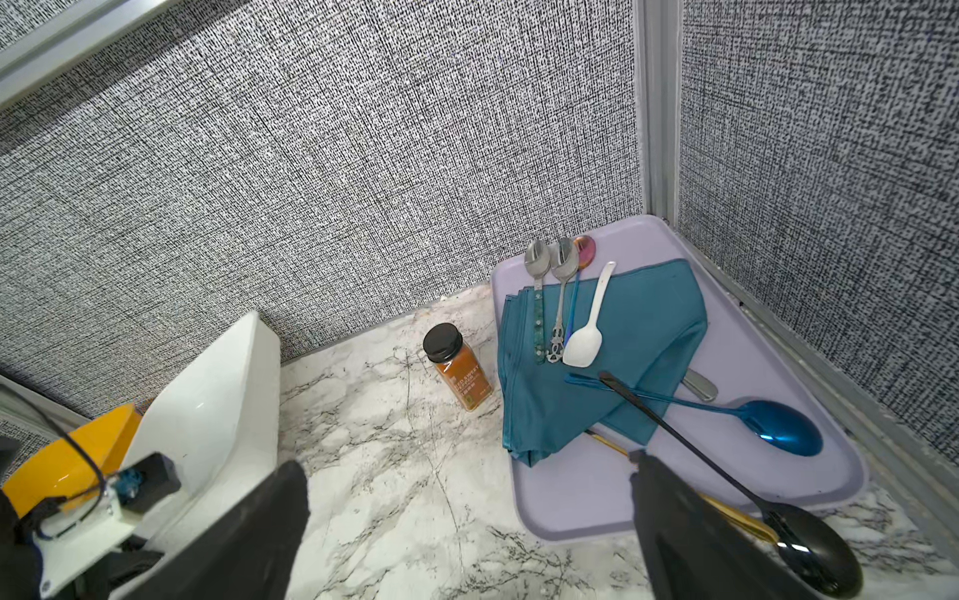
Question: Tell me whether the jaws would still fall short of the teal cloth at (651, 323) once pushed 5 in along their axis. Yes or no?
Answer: Yes.

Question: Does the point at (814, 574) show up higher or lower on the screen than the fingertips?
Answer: Lower.

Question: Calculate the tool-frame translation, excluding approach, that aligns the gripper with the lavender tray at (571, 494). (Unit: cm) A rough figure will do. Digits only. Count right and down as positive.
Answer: [+10, +21]

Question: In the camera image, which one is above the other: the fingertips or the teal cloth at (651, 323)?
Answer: The teal cloth at (651, 323).

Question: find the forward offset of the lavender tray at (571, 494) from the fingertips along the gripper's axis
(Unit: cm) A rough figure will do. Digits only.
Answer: 14

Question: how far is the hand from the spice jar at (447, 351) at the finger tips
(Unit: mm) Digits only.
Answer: 270

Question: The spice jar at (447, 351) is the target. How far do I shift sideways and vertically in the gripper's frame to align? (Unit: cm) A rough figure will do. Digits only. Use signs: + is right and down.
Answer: [-2, +13]

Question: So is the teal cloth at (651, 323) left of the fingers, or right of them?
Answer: right

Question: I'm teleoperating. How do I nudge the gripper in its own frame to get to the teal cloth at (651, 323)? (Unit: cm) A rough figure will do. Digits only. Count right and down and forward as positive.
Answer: [+21, +12, +28]

